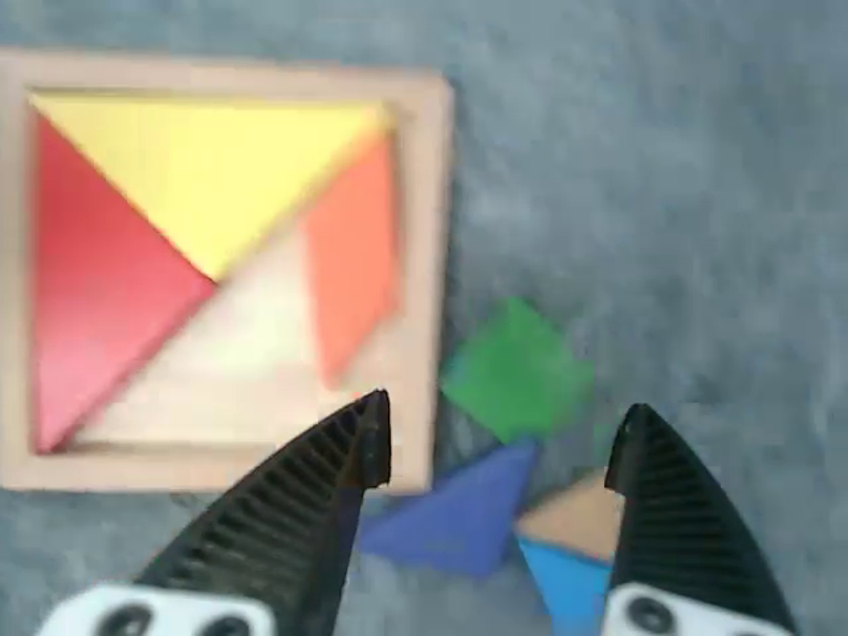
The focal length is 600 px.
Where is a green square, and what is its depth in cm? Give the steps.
Location: (517, 370)
Endpoints: (480, 423), (560, 331)
Span in the image = √((560 - 480)² + (423 - 331)²) = 122 px
Real span ≈ 3.6 cm
Depth = focal length × real span / span in the image = 600 × 3.6 / 122 = 17.7 cm
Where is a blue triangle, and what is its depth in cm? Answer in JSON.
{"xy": [457, 509], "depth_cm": 18.1}
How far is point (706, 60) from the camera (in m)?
0.179
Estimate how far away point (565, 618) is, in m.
0.186
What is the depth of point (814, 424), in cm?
18.8
